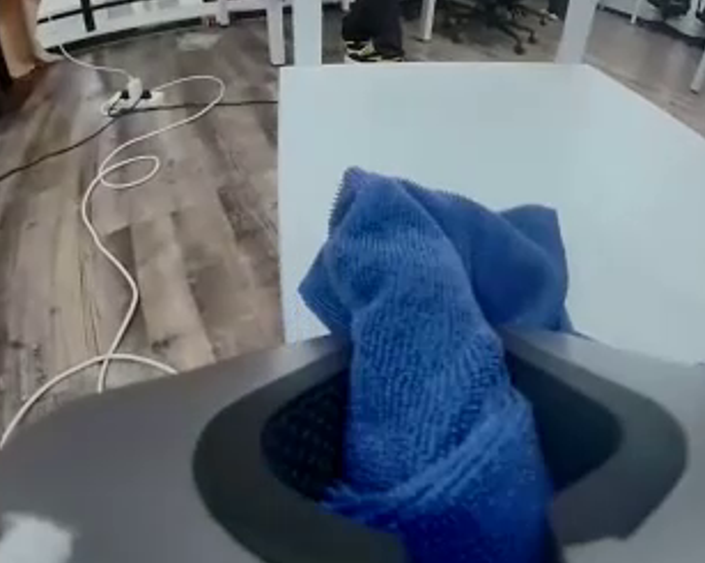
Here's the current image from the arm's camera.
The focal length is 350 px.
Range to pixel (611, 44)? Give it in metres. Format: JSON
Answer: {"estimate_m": 1.896}
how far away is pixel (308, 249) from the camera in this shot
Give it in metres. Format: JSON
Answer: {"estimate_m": 0.169}
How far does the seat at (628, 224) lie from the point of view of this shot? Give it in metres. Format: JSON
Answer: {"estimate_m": 0.171}
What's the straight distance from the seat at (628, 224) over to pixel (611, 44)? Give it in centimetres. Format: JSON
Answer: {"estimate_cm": 322.9}
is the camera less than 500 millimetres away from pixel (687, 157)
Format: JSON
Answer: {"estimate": true}
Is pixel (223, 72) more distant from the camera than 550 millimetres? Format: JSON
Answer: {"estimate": true}
